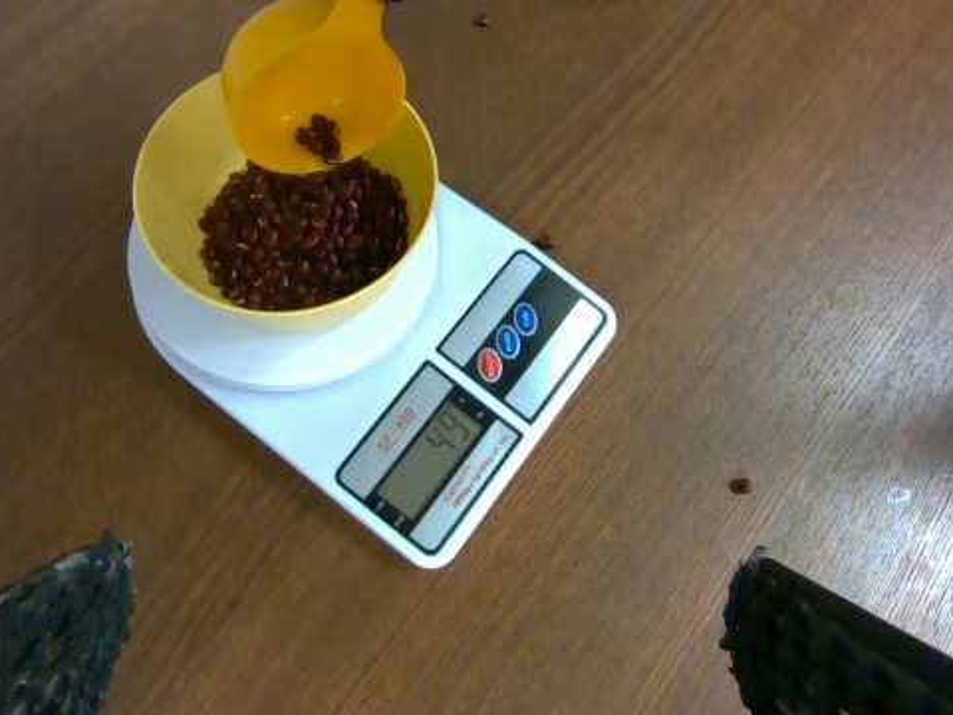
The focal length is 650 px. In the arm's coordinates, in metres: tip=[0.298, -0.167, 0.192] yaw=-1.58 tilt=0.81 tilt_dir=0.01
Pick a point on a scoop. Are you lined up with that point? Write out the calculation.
Scoop: at (314, 82)
Going straight down, the gripper lands at: (442, 591)
Error right in the picture ≈ -0.044 m
Error up in the picture ≈ 0.163 m
Picture right, in the arm's axes = (cos(yaw), sin(yaw)) = (cos(-1.58), sin(-1.58)) = (-0.009, -1.000)
Picture up, in the arm's axes = (-sin(yaw), cos(yaw)) = (1.000, -0.009)
Move = error right · picture right + error up · picture up = -0.044 · (-0.009, -1.000) + 0.163 · (1.000, -0.009) = (0.163, 0.043) m
New position = tip + move = (0.298, -0.167) + (0.163, 0.043) = (0.461, -0.124) m
Distance to move = √(0.163² + 0.043²) = 0.169 m
Lined up (within 0.02 m)? 0.169 ≥ 0.02, so no
